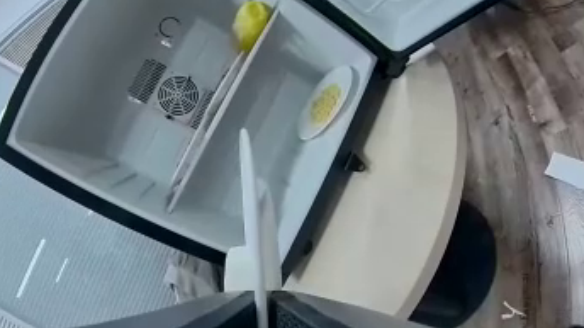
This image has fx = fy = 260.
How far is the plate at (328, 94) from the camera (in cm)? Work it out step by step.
Real size ≈ 14.9 cm
Edges: (306, 139), (345, 66)
Size in the image = √((345 − 306)² + (139 − 66)²) = 83 px
Distance from the camera = focal length × real size / size in the image = 260 × 14.9 / 83 = 46.7 cm
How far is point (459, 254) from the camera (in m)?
0.769
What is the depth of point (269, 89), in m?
0.553
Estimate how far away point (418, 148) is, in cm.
29.4
